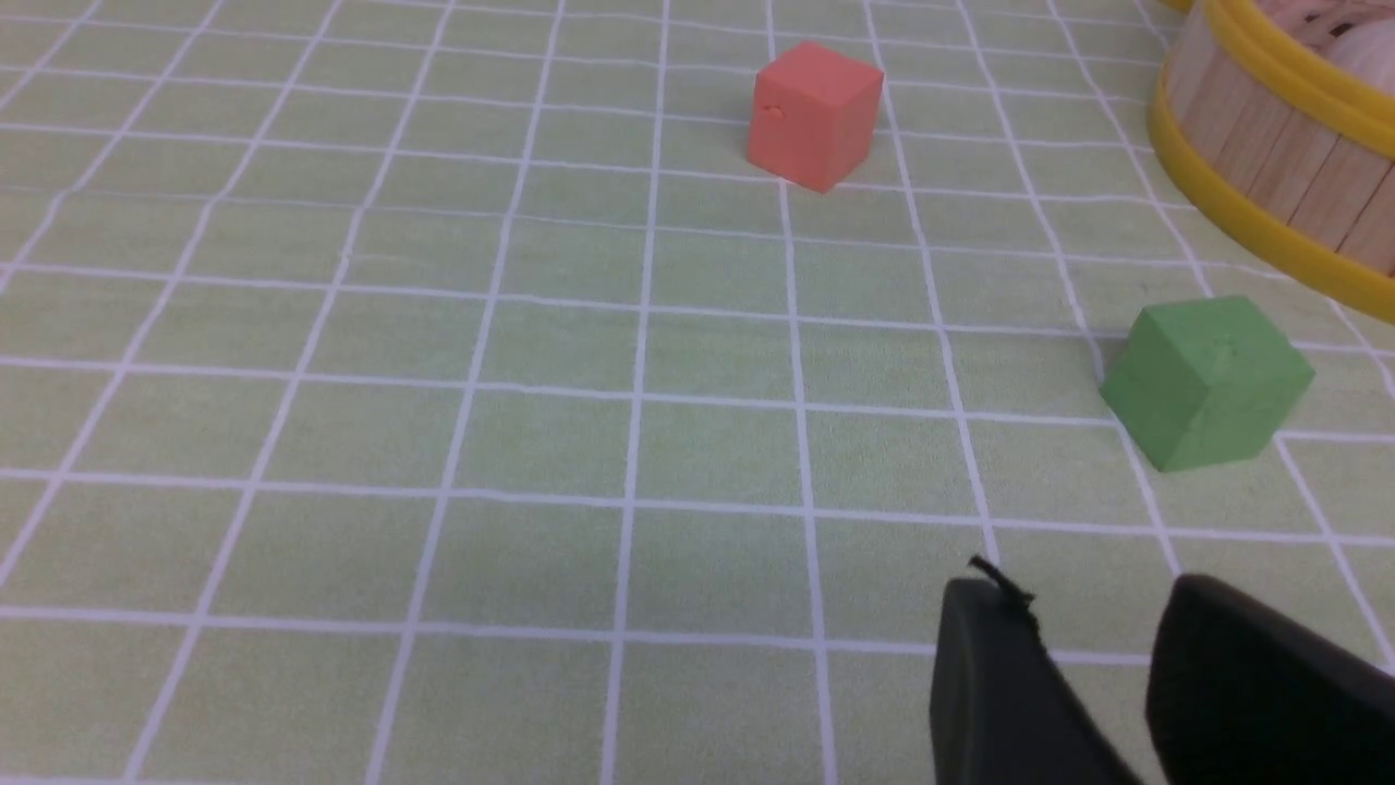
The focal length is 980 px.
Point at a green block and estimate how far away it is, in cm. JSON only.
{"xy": [1205, 382], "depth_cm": 26.1}
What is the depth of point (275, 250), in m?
0.318
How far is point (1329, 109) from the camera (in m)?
0.325
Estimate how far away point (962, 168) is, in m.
0.387
